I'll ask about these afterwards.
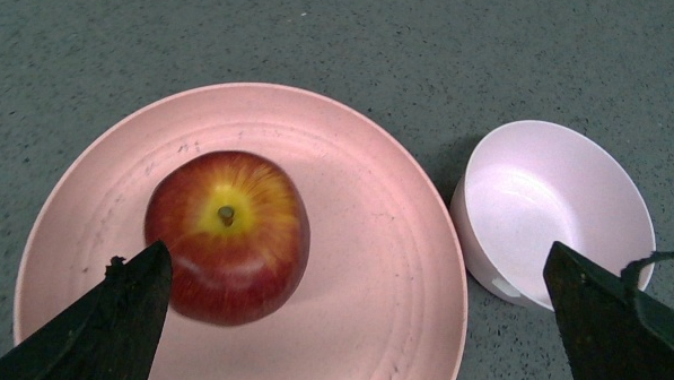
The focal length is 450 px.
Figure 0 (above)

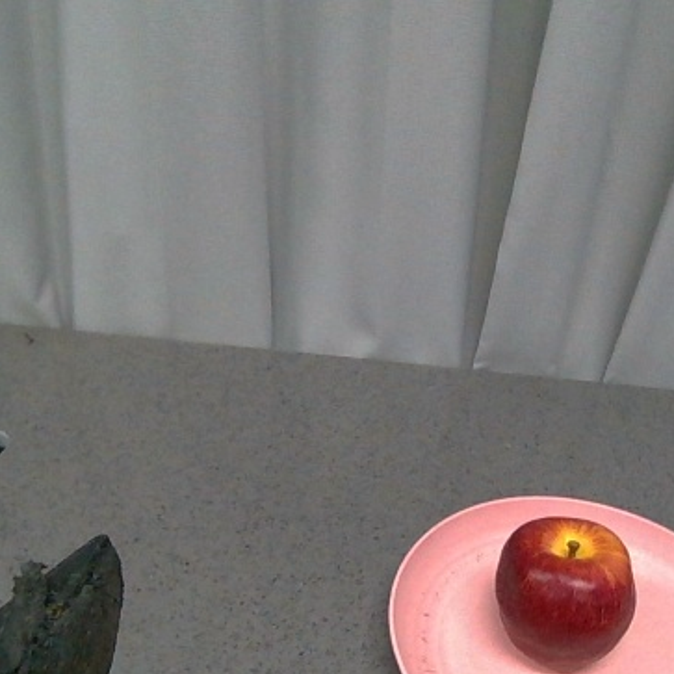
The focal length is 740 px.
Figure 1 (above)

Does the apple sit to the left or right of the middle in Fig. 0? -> Left.
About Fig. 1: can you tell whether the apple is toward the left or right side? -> Right.
